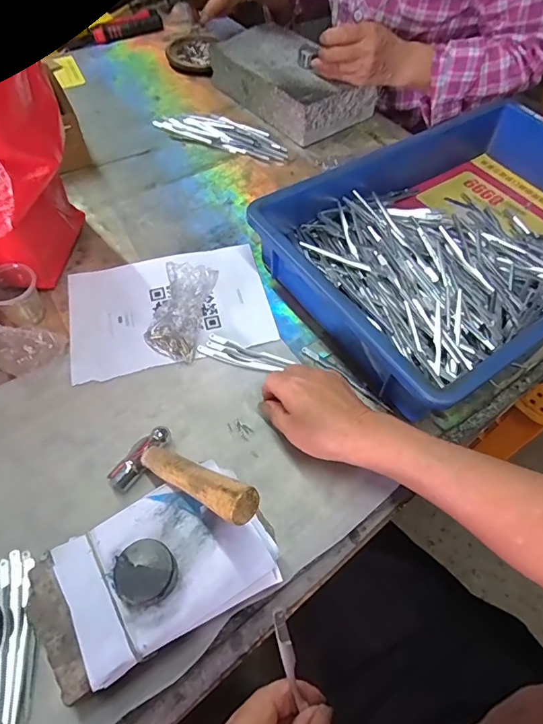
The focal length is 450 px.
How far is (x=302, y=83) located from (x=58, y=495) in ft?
2.00

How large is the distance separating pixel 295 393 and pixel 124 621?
0.643 feet

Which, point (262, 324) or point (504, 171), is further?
point (504, 171)

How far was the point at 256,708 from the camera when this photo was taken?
24.1cm

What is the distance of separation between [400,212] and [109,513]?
17.93 inches

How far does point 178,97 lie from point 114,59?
0.16 m

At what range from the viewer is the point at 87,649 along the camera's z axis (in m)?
0.28

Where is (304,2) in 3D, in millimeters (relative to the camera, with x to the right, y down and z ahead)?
(61, -667, 825)

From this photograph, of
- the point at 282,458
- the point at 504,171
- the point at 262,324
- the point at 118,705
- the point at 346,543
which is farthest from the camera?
the point at 504,171

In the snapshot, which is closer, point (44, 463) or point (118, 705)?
point (118, 705)

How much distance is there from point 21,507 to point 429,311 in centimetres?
41.0

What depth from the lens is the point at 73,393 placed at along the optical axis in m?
0.42

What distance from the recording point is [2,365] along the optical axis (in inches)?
16.98

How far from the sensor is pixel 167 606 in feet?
0.98

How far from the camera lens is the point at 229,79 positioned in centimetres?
68.4

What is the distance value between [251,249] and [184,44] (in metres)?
0.48

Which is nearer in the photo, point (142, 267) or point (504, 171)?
point (142, 267)

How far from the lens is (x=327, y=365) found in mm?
449

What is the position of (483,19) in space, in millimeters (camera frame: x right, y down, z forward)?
(304, -491, 639)

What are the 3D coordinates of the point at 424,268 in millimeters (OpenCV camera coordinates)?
(166, -101, 484)

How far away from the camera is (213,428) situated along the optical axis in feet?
1.35

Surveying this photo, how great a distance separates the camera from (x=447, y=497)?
0.32 m

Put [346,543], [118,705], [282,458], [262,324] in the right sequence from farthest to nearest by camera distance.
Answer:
[262,324], [282,458], [346,543], [118,705]
